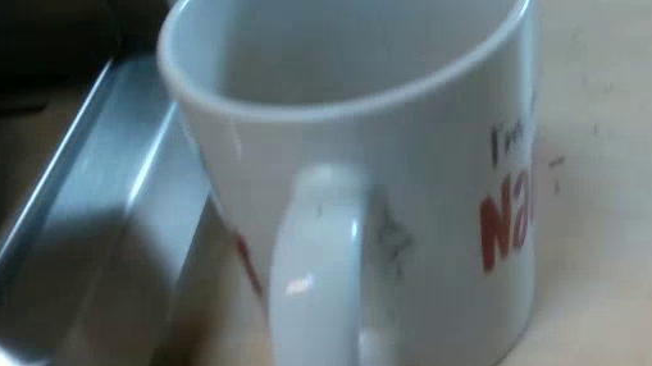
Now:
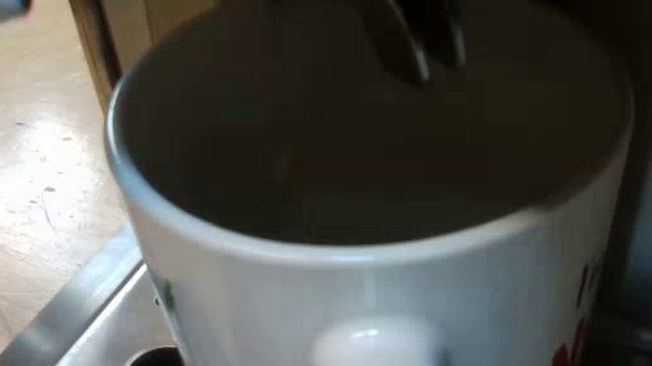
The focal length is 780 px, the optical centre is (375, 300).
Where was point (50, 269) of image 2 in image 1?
out of view
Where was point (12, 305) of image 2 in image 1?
out of view
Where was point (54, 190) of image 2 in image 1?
out of view
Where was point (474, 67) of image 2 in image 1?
out of view
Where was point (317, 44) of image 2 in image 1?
out of view
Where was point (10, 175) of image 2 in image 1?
out of view
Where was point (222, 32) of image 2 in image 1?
out of view
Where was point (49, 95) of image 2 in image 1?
out of view
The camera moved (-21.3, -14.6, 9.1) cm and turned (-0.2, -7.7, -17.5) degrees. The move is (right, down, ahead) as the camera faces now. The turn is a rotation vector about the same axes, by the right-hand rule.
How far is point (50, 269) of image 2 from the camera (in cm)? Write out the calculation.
In image 1: out of view, so can't triangulate
Depth: about 31.7 cm
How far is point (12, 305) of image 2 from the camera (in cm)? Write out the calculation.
In image 1: out of view, so can't triangulate
Depth: about 30.4 cm
